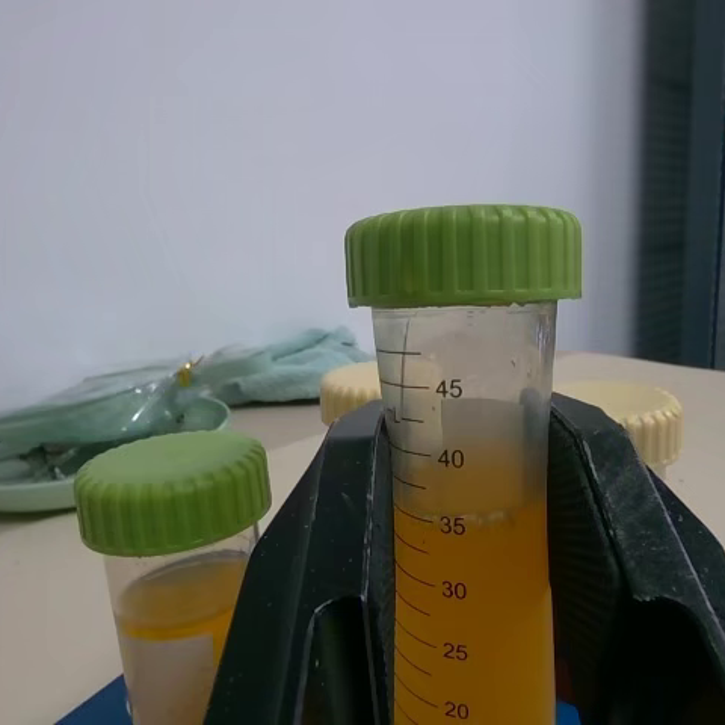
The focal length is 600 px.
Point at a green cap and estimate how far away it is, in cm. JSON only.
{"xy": [162, 494], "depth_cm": 11.6}
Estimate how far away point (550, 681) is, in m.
0.094
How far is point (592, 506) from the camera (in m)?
0.067
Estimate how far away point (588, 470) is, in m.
0.072
